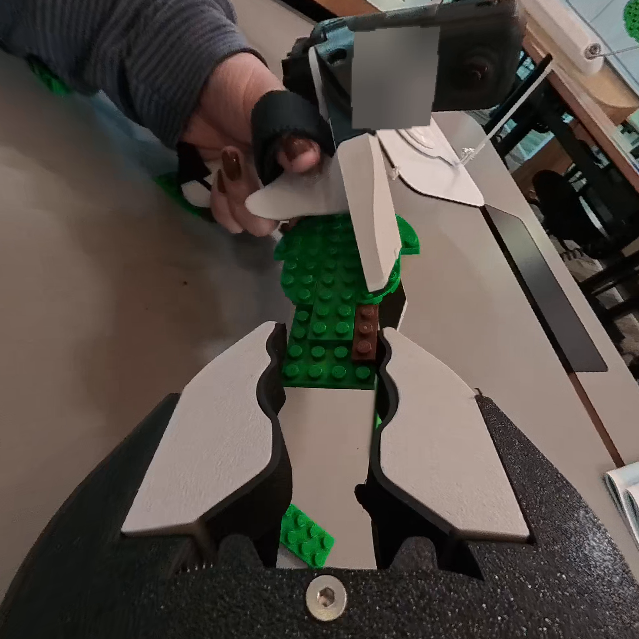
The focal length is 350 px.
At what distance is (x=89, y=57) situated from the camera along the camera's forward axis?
0.701 ft

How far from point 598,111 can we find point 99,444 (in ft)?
8.487

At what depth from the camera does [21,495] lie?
0.390 ft

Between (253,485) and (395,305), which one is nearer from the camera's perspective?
(253,485)

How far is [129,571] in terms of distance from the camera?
0.052 m

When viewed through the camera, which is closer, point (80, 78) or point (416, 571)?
point (416, 571)

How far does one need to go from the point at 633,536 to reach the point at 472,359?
20.2cm

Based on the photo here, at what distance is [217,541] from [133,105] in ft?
0.808

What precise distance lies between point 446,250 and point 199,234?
255 mm

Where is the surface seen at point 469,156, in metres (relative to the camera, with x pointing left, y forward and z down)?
(-0.198, 0.480, -0.209)

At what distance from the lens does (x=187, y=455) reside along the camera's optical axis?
7.3 cm

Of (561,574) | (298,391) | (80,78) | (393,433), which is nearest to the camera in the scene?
(561,574)

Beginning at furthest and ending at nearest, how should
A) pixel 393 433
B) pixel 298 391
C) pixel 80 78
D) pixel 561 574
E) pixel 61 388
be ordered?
pixel 80 78 → pixel 298 391 → pixel 61 388 → pixel 393 433 → pixel 561 574

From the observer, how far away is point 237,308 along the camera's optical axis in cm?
20.6

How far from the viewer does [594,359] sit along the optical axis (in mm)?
414

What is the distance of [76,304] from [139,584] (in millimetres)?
149

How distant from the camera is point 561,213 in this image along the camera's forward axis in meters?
1.896

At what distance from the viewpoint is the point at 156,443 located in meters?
0.076

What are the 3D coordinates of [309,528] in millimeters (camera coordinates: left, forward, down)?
(5, 154, 98)

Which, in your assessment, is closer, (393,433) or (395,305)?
(393,433)

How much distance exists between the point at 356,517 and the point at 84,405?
136mm

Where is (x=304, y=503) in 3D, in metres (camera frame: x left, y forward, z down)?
(0.007, 0.161, 0.090)

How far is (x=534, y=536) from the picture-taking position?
5.6 cm
